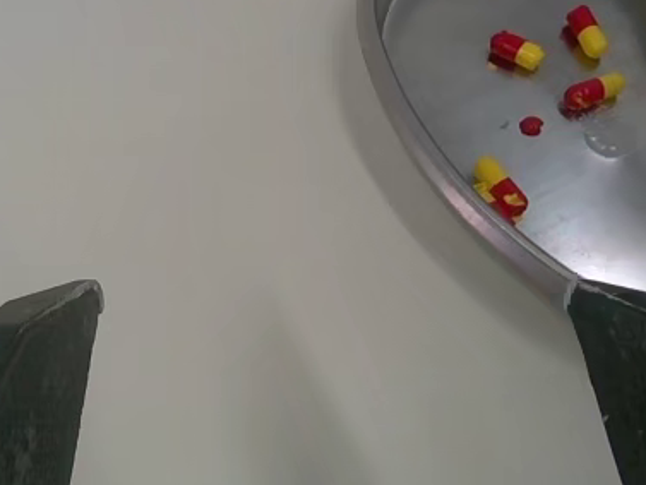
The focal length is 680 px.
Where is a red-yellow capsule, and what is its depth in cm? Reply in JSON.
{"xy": [590, 93], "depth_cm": 20.3}
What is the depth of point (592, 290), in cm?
9.7
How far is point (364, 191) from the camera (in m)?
0.21
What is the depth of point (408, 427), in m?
0.17
